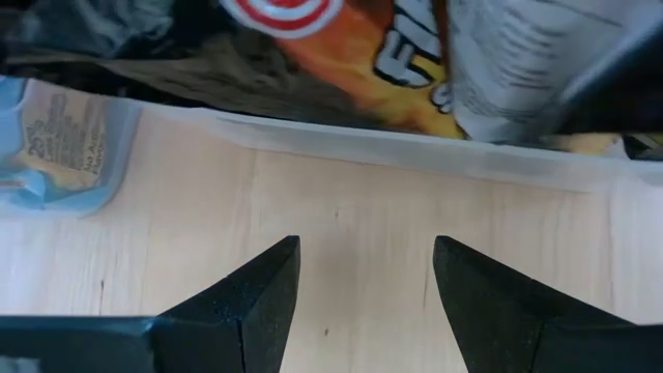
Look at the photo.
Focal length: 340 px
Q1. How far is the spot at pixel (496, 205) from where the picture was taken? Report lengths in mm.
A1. 131 mm

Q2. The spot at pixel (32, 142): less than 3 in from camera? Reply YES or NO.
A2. NO

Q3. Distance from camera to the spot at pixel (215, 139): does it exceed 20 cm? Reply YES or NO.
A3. NO

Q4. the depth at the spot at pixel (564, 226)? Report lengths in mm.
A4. 127 mm

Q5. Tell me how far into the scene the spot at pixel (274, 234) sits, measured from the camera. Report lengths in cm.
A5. 14.2 cm

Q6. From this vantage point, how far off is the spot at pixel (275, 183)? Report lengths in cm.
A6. 14.5 cm

